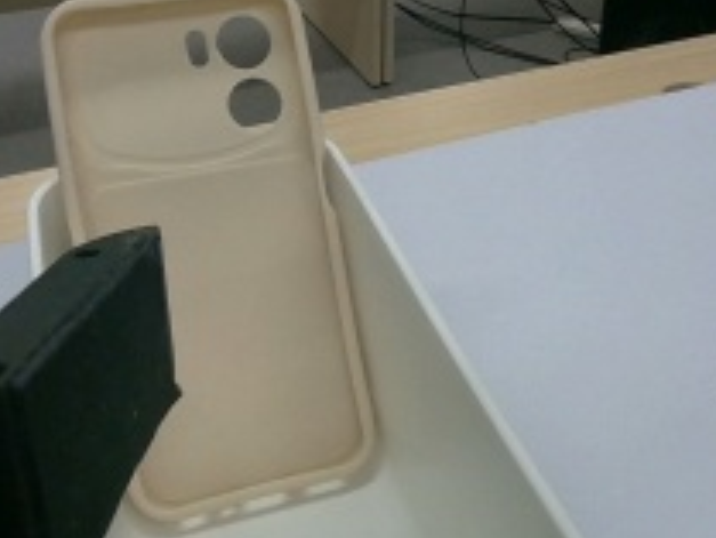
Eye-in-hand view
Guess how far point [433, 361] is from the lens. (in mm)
The camera is 195 millimeters from point [433, 361].
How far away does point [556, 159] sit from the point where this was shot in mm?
Depth: 421 millimeters.
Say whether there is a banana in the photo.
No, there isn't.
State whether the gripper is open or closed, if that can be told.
It can't be told for sure, because only one dark finger-like part is in view.
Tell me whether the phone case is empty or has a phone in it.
Empty
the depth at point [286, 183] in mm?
I'd say 252 millimeters.
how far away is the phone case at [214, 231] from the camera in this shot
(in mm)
That's 249 millimeters.
